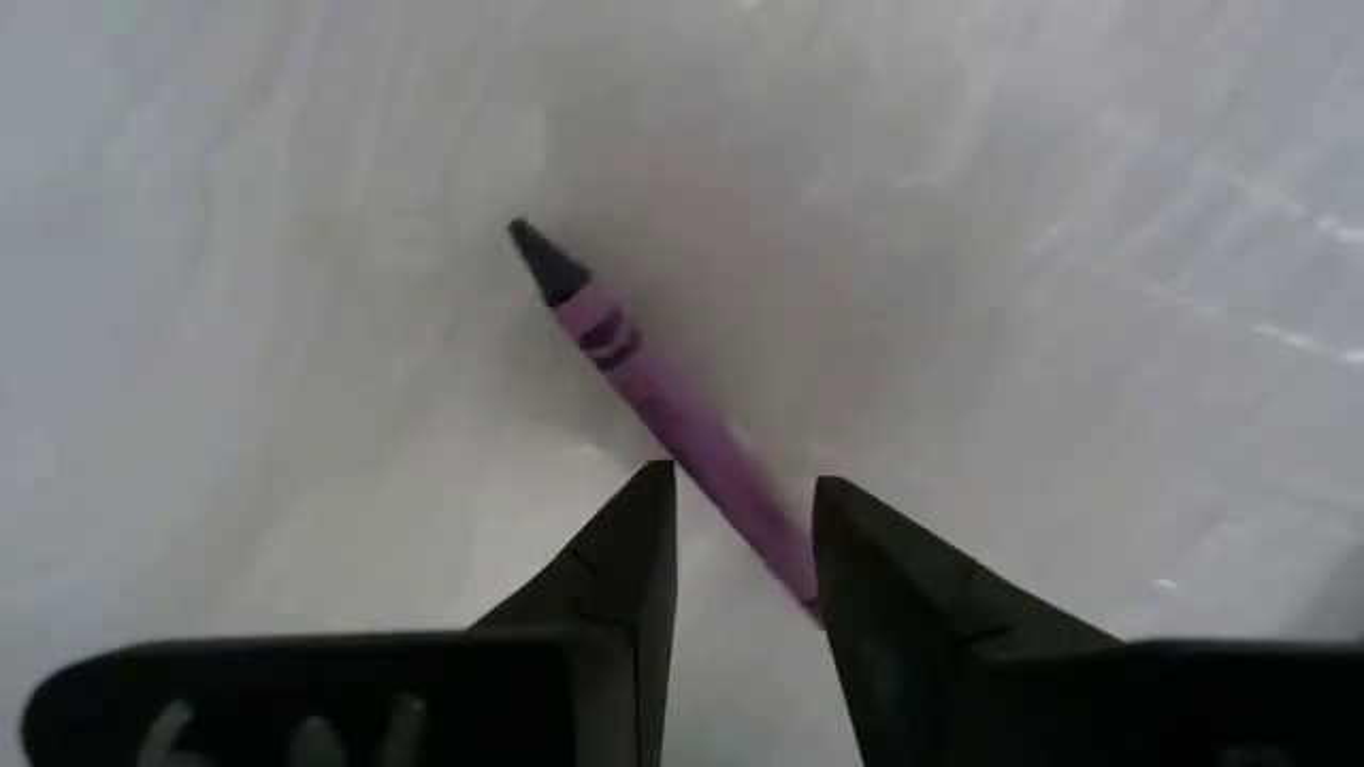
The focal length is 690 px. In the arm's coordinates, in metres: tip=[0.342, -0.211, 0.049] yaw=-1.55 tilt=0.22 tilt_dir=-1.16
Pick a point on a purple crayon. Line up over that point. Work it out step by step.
Purple crayon: pixel (651, 403)
Going straight down, the gripper lands at: (742, 481)
Offset right in the picture ≈ -0.015 m
Offset up in the picture ≈ 0.014 m
Picture right, in the arm's axes = (cos(yaw), sin(yaw)) = (cos(-1.55), sin(-1.55)) = (0.021, -1.000)
Picture up, in the arm's axes = (-sin(yaw), cos(yaw)) = (1.000, 0.021)
Move = offset right × picture right + offset up × picture up = -0.015 × (0.021, -1.000) + 0.014 × (1.000, 0.021) = (0.014, 0.015) m
Target = tip + move = (0.342, -0.211) + (0.014, 0.015) = (0.356, -0.196) m
Length of the move = √(0.014² + 0.015²) = 0.021 m
Lined up already (within 0.02 m)? 0.021 ≥ 0.02, so no
